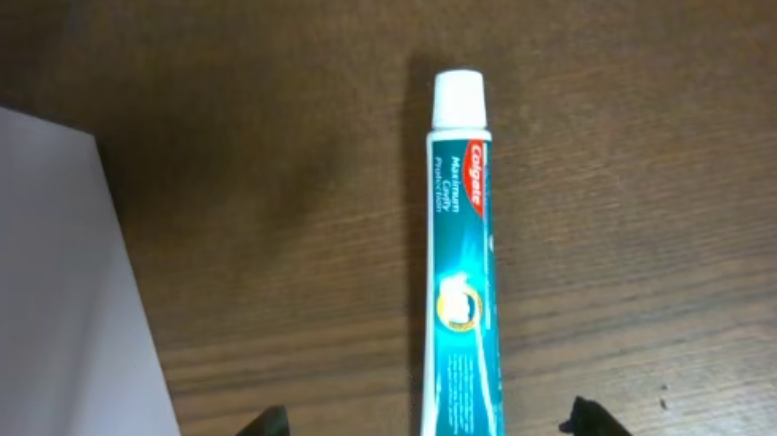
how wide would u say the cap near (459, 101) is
Something like 1.6 cm.
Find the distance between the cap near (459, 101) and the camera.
16.8 cm.
